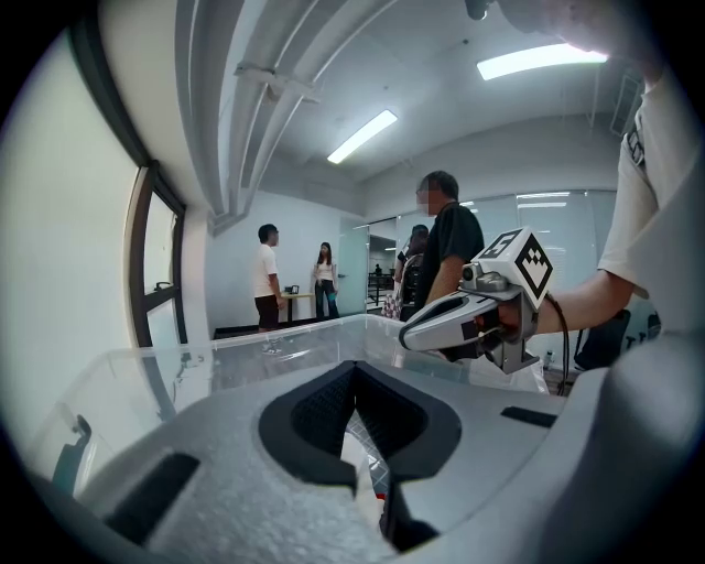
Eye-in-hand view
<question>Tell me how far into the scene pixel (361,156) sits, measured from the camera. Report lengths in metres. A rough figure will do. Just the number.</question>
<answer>2.8</answer>
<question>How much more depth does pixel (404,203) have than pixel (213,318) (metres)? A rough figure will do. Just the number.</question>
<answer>0.9</answer>
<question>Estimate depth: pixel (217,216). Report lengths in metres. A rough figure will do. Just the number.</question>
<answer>2.2</answer>
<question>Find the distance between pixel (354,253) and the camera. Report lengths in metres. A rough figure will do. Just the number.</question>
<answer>3.8</answer>
